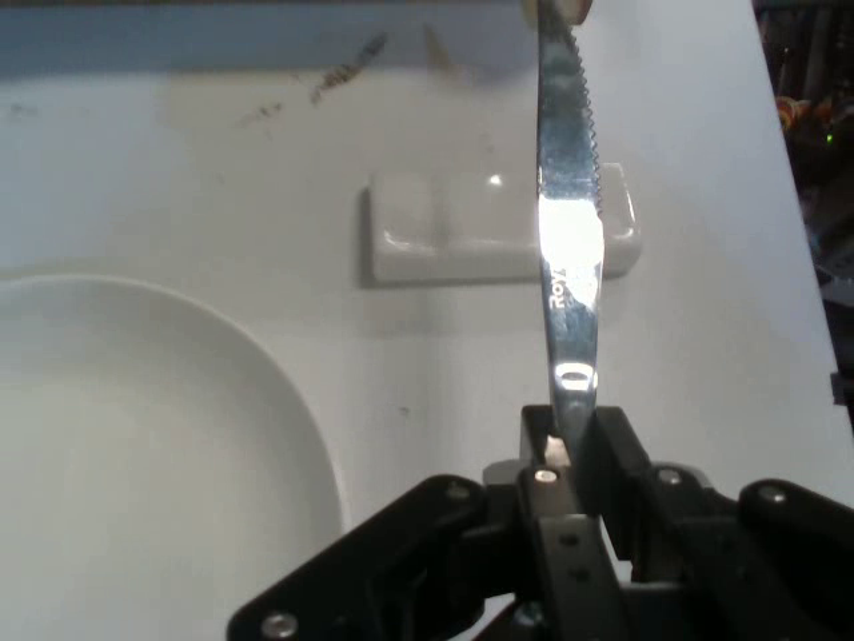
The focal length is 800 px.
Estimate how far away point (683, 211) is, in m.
0.332
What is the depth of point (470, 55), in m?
0.349
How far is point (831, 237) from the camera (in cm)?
63.1
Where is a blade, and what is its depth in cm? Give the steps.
Position in the image: (567, 202)
Edge pixels: (538, 225), (602, 224)
Apparent size = √((602 − 538)² + (225 − 224)²) = 64 px
True size ≈ 1.4 cm
Distance = focal length × true size / apparent size = 800 × 1.4 / 64 = 17.5 cm
